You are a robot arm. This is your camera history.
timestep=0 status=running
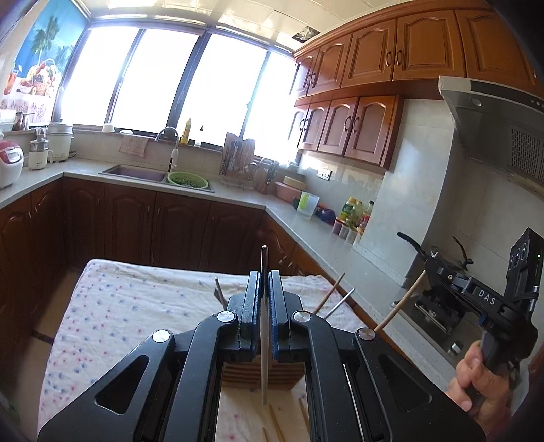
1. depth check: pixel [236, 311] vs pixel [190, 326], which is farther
pixel [190, 326]
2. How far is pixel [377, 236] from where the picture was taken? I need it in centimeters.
92.5 centimeters
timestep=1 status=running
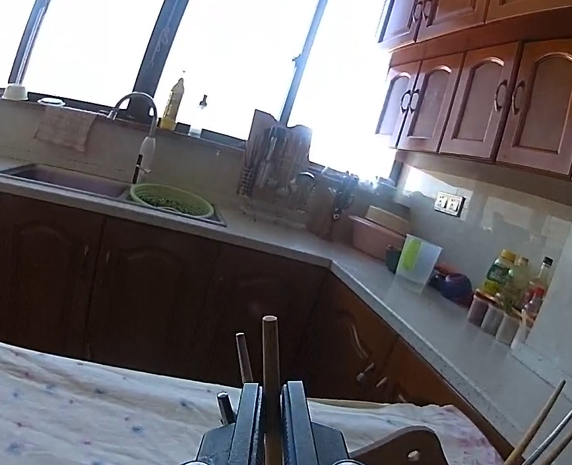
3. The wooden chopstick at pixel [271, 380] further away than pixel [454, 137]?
nope
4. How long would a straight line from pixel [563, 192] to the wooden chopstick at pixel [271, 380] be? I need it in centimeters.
114.9 centimeters
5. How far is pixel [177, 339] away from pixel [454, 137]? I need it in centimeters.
113.8 centimeters
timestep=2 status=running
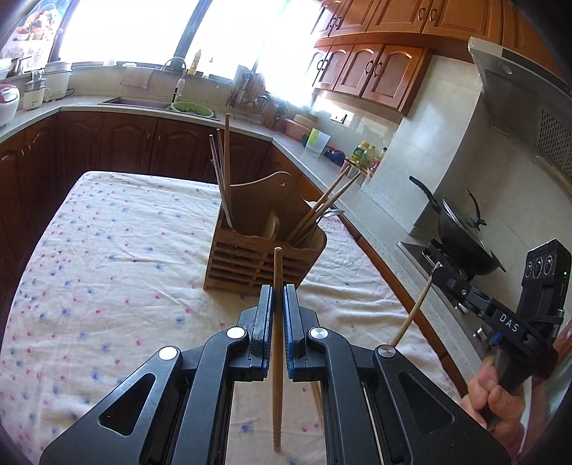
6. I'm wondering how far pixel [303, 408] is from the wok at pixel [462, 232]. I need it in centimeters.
63.8 centimeters
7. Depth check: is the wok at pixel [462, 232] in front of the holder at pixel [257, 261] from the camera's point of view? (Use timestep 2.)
nope
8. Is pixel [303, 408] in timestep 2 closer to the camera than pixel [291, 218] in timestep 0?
yep
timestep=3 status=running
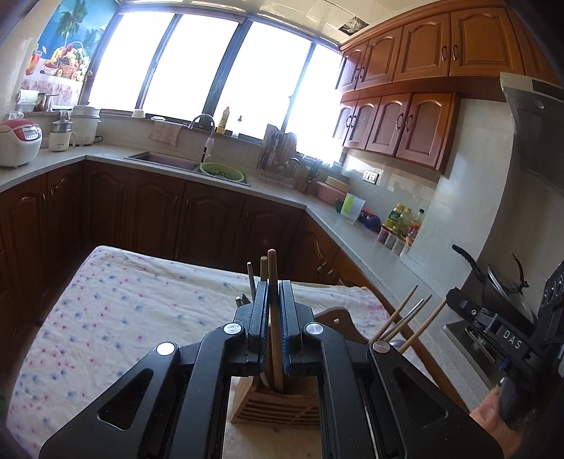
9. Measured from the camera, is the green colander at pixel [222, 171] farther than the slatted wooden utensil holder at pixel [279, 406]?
yep
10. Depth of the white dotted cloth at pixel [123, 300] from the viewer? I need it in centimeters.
31.3 centimeters
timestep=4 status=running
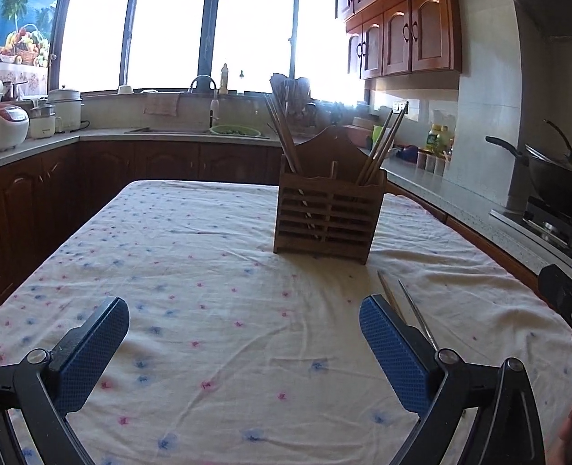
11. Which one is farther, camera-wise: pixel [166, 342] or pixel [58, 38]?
pixel [58, 38]
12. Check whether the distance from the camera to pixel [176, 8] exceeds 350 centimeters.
nope
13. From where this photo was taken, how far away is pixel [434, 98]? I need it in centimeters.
133.7 centimeters
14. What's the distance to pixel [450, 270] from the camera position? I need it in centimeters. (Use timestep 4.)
41.5 centimeters
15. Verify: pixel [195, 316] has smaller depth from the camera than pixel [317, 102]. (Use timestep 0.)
yep
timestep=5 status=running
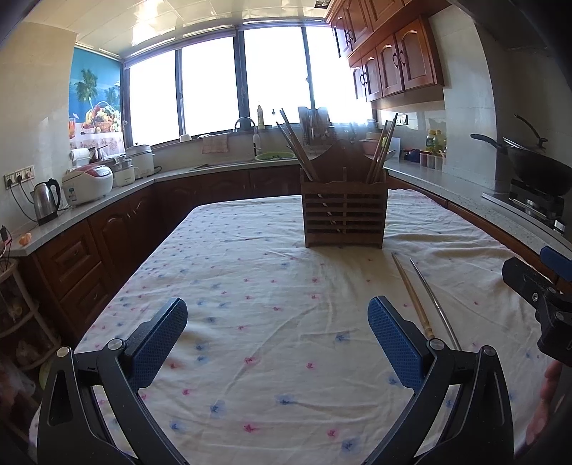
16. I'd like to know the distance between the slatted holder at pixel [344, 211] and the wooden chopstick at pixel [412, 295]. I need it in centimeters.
17.4 centimeters
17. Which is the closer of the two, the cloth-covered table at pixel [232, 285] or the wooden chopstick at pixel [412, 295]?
the wooden chopstick
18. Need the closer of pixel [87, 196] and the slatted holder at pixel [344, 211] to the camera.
the slatted holder at pixel [344, 211]
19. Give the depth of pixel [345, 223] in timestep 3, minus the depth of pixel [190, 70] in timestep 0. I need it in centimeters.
-26.3 centimeters
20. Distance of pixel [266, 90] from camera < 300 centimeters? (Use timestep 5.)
yep
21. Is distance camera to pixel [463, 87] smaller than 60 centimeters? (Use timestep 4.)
nope
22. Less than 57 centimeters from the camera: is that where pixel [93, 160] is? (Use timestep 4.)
nope
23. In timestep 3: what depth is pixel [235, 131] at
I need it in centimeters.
163.6 centimeters
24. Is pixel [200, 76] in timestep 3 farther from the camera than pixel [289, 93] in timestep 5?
nope
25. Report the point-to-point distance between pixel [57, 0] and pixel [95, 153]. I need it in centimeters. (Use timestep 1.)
88.2 centimeters
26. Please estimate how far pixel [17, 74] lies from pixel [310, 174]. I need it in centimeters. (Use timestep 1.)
146.4 centimeters
